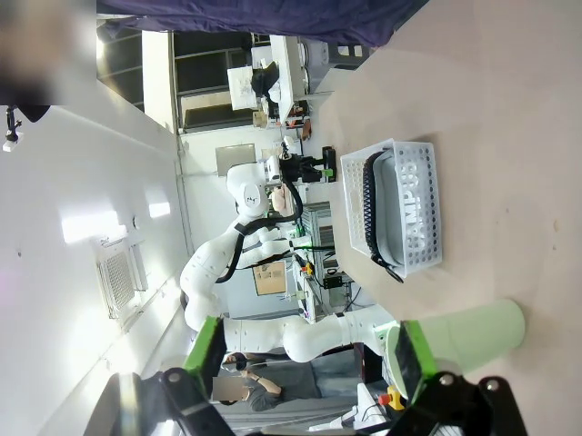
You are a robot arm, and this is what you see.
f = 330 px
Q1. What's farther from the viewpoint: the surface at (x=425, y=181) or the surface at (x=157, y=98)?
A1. surface at (x=157, y=98)

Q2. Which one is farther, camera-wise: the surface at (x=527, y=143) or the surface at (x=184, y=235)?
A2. surface at (x=184, y=235)

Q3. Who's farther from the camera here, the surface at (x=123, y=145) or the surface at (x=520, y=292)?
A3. surface at (x=123, y=145)

